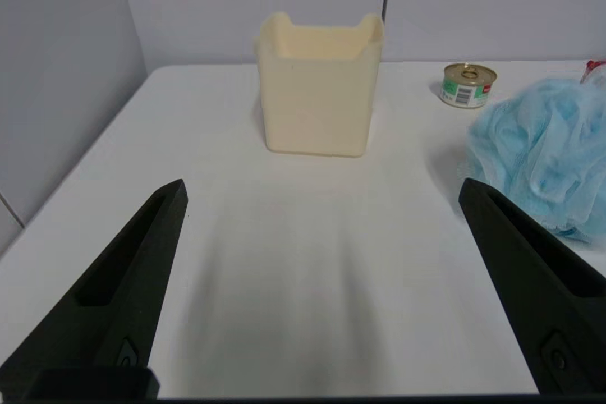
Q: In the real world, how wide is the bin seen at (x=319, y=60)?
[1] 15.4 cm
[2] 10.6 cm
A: [2] 10.6 cm
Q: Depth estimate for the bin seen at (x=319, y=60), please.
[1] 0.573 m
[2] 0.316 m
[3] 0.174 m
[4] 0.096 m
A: [2] 0.316 m
